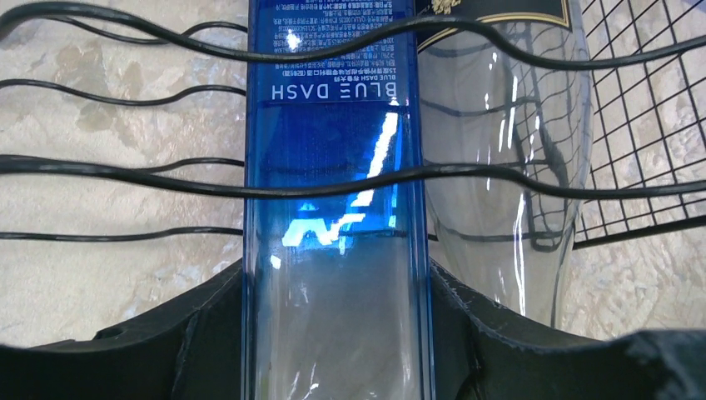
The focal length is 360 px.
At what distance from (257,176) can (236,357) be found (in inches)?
2.24

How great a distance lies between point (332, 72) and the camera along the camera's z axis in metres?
0.119

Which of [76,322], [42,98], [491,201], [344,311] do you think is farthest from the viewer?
[42,98]

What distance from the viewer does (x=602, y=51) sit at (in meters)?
0.249

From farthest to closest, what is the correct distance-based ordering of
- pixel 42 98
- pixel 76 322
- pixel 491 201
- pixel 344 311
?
1. pixel 42 98
2. pixel 76 322
3. pixel 491 201
4. pixel 344 311

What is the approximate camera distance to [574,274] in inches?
8.14

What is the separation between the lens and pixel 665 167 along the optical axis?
0.231 m

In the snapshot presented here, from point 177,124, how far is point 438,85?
14.6cm

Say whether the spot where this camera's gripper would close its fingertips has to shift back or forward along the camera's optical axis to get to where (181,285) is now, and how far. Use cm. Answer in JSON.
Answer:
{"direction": "forward", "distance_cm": 3.5}

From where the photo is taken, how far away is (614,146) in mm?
231

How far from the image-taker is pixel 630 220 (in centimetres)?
21.9

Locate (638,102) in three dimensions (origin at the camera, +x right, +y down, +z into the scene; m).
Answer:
(0.191, -0.069, 0.241)

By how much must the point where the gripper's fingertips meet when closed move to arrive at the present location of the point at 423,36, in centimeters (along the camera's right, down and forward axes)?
(3.5, -9.5, 0.2)

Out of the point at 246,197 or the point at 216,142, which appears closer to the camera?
the point at 246,197

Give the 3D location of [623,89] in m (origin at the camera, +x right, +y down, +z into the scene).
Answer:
(0.181, -0.078, 0.242)

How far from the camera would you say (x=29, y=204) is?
184 mm

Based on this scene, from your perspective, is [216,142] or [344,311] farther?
[216,142]

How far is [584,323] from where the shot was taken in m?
0.200

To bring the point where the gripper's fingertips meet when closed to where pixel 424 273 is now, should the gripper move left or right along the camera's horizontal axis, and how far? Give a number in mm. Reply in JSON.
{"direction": "right", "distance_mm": 29}

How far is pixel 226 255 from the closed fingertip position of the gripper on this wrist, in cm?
7.4

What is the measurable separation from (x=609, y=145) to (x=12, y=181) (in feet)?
1.147

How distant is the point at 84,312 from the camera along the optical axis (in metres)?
0.175

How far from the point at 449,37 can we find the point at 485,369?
0.126 meters

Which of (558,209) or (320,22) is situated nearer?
(320,22)

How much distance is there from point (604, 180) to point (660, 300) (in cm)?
7.7

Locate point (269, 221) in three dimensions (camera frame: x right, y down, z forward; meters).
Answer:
(-0.028, 0.006, 0.113)

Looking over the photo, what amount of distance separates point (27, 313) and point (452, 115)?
0.723 ft
